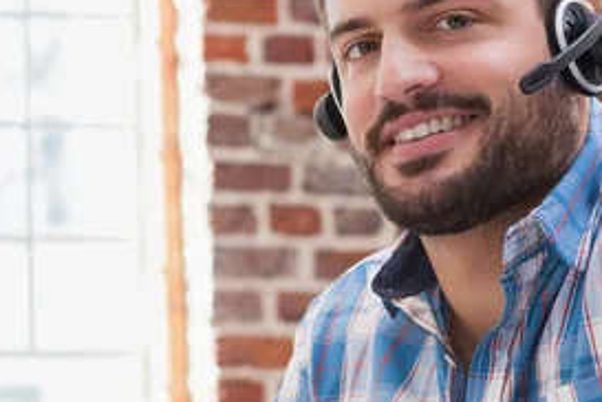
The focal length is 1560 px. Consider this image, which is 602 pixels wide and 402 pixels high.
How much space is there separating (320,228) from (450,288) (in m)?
1.35

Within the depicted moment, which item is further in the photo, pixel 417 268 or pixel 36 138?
pixel 36 138

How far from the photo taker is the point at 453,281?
4.72 ft

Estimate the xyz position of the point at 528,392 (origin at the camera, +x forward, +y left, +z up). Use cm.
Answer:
(132, -19, -16)

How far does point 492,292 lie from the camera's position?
141 centimetres

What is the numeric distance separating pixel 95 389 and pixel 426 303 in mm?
1631

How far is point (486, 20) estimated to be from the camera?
1415 mm

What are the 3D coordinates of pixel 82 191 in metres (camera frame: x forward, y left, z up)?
(3.03, 0.42, 0.02)

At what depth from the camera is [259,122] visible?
279cm

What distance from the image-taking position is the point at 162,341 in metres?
2.90

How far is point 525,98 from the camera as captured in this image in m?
1.40

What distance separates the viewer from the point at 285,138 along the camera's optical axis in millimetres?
2801

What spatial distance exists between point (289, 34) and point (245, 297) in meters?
0.48

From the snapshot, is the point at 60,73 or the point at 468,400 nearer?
the point at 468,400

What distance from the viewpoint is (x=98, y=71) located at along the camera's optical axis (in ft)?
10.1

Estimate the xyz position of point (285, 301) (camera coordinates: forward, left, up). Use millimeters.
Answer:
(2746, 27, -176)

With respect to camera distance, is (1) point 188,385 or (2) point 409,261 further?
(1) point 188,385

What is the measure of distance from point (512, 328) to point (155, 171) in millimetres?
1739

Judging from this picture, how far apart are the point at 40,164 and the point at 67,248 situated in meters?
0.17

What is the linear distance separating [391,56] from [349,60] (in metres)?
0.08

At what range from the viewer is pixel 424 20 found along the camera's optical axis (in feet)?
4.66
